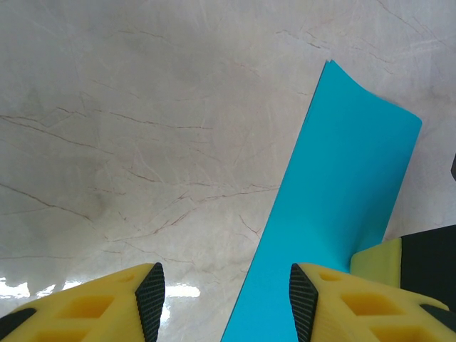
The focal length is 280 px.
1. Work out how far the sheet seen at <342, 192> is from the camera's viewpoint.
[1] 18.5 centimeters [2] 9.0 centimeters [3] 4.4 centimeters
1
2. What's the horizontal offset of the sheet seen at <342, 192> from the tool tip in this view?
[1] 7.8 centimeters to the left [2] 7.8 centimeters to the right
2
